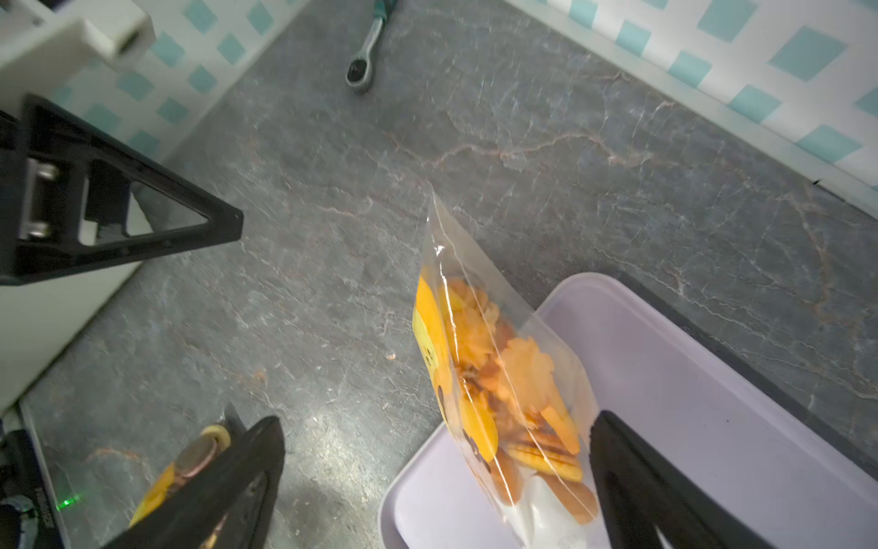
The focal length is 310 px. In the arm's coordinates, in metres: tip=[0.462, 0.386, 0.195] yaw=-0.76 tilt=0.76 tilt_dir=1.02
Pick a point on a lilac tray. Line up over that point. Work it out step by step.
Lilac tray: pixel (727, 435)
Going straight down, the gripper lands at: (472, 390)
Offset right in the picture ~ 0.179 m
Offset up in the picture ~ -0.024 m
Picture right, in the arm's axes = (cos(yaw), sin(yaw)) = (cos(-0.76), sin(-0.76)) = (0.725, -0.689)
Picture up, in the arm's axes = (-sin(yaw), cos(yaw)) = (0.689, 0.725)
Move = offset right * picture right + offset up * picture up = 0.179 * (0.725, -0.689) + (-0.024) * (0.689, 0.725) = (0.113, -0.141) m
Target = tip + move = (0.462, 0.386) + (0.113, -0.141) = (0.575, 0.245) m
Length of the move = sqrt(0.113**2 + (-0.141)**2) = 0.181 m
Lined up before moving (within 0.02 m)? 0.181 >= 0.02, so no
